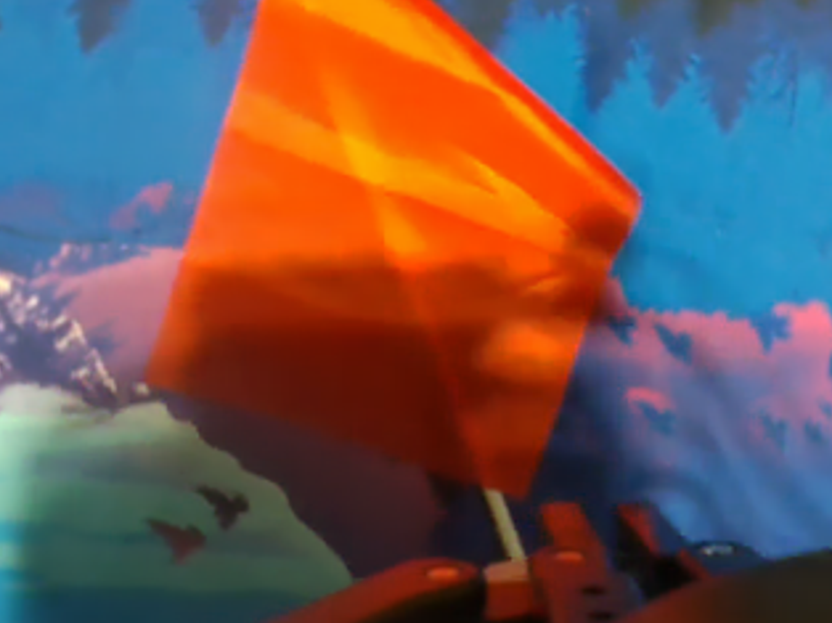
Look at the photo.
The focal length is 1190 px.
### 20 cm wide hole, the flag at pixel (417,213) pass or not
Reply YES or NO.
YES

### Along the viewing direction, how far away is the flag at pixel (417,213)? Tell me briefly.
About 40.9 cm.

